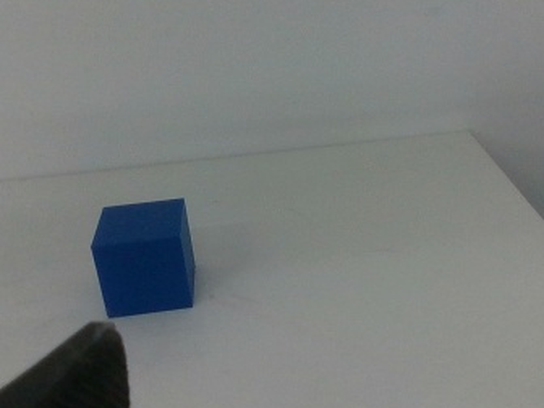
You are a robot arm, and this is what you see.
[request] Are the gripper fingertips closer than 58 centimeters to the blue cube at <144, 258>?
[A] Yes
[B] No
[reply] [A]
